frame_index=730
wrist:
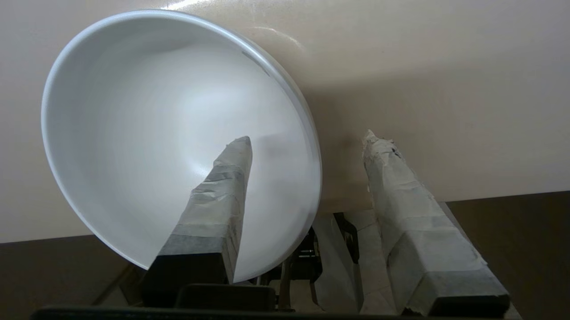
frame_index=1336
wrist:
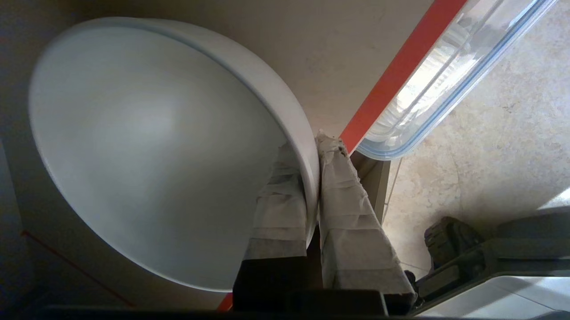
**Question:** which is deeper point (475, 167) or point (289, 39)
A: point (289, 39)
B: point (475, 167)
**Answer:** B: point (475, 167)

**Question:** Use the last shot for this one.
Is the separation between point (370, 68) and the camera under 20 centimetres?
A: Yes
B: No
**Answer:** A: Yes

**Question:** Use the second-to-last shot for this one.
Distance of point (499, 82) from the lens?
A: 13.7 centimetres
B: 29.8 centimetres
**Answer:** A: 13.7 centimetres

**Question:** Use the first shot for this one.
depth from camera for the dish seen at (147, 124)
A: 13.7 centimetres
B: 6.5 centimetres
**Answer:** A: 13.7 centimetres

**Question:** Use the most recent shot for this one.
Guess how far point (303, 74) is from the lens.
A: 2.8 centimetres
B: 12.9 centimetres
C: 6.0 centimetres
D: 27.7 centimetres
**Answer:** B: 12.9 centimetres

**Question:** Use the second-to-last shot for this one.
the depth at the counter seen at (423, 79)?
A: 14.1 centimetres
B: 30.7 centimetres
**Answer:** A: 14.1 centimetres

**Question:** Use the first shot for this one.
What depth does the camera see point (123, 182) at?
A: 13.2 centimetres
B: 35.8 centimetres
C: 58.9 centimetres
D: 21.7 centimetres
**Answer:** A: 13.2 centimetres

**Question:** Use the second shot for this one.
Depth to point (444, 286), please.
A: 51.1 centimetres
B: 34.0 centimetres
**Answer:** A: 51.1 centimetres

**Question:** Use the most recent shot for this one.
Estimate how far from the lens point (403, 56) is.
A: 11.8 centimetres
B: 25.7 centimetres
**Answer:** A: 11.8 centimetres

